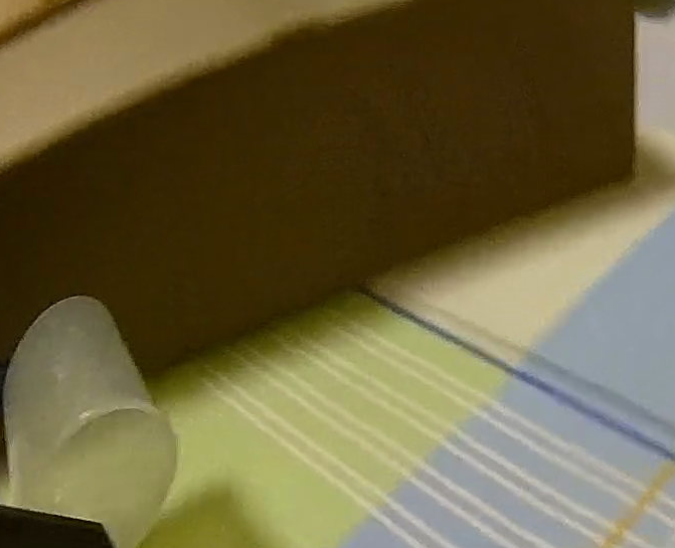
> Which sits further from the lens, pixel (x=45, y=531) or pixel (x=263, y=223)?
The more distant is pixel (x=263, y=223).
> Looking at this photo, what's the depth of pixel (x=467, y=71)?
Roughly 10.9 in.
> I want the one farther from the camera, pixel (x=300, y=326) or pixel (x=265, y=138).
Pixel (x=300, y=326) is farther.
> Give me the range from the camera to pixel (x=501, y=401).
10.1 in from the camera.
